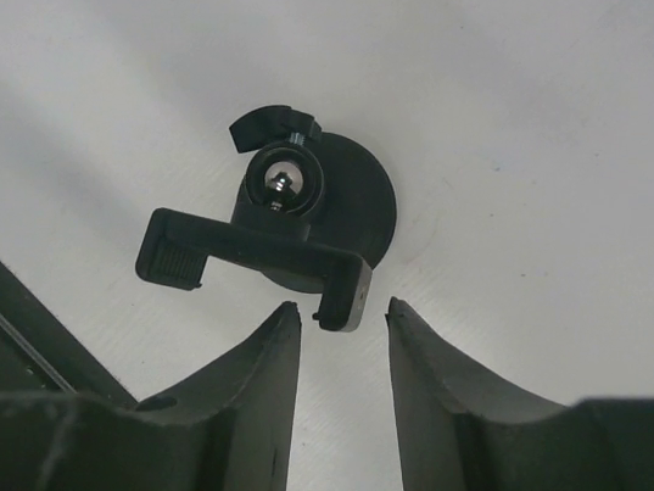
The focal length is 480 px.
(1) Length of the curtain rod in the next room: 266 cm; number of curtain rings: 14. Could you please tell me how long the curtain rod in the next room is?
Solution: 266 cm
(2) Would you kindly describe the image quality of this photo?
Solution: The photo is slightly soft and grainy, with fairly muted lighting.
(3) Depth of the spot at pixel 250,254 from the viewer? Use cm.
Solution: About 14.9 centimetres.
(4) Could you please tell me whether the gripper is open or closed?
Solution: It's open.
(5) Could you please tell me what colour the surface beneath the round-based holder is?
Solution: The surface is a pale greyish white.
